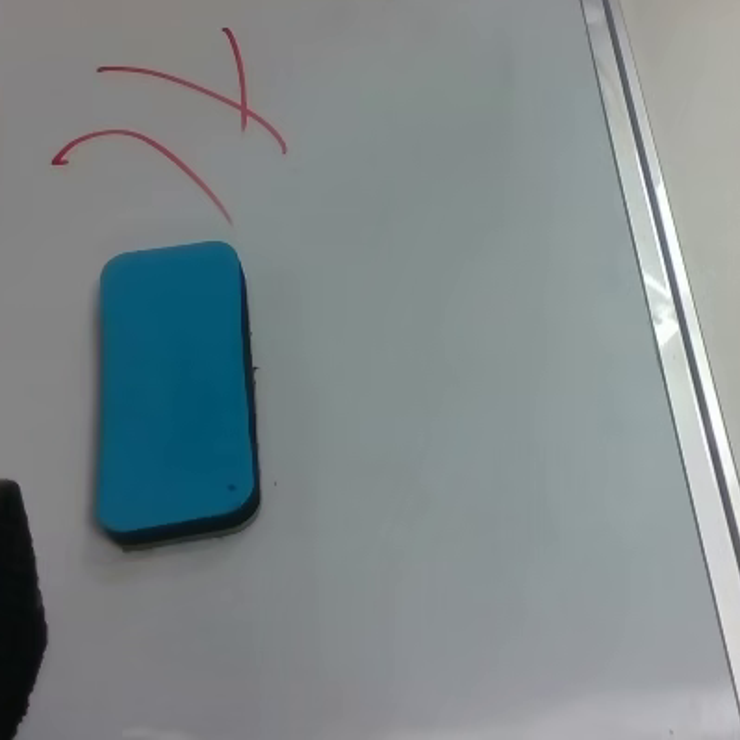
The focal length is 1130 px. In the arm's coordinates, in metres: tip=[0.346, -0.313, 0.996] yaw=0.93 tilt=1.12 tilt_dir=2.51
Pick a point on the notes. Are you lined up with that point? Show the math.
Notes: pixel (195, 88)
Where the gripper would land if lowered vertically: below the image
Offset right in the image ≈ -0.128 m
Offset up in the image ≈ 0.367 m
Image right, in the arm's axes = (cos(yaw), sin(yaw)) = (cos(0.93), sin(0.93)) = (0.598, 0.802)
Image up, in the arm's axes = (-sin(yaw), cos(yaw)) = (-0.802, 0.598)
Move = offset right × image right + offset up × image up = -0.128 × (0.598, 0.802) + 0.367 × (-0.802, 0.598) = (-0.371, 0.117) m
New position = tip + move = (0.346, -0.313) + (-0.371, 0.117) = (-0.025, -0.196) m
Distance to move = √((-0.371)² + 0.117²) = 0.389 m
Lined up (within 0.02 m)? 0.389 ≥ 0.02, so no
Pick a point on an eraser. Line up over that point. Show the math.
Eraser: pixel (171, 395)
Where the gripper would land if lowered vertically: below the image
Offset right in the image ≈ -0.108 m
Offset up in the image ≈ 0.183 m
Image right, in the arm's axes = (cos(yaw), sin(yaw)) = (cos(0.93), sin(0.93)) = (0.598, 0.802)
Image up, in the arm's axes = (-sin(yaw), cos(yaw)) = (-0.802, 0.598)
Move = offset right × image right + offset up × image up = -0.108 × (0.598, 0.802) + 0.183 × (-0.802, 0.598) = (-0.211, 0.023) m
New position = tip + move = (0.346, -0.313) + (-0.211, 0.023) = (0.135, -0.290) m
Distance to move = √((-0.211)² + 0.023²) = 0.212 m
Lined up to begin with (within 0.02 m)? 0.212 ≥ 0.02, so no
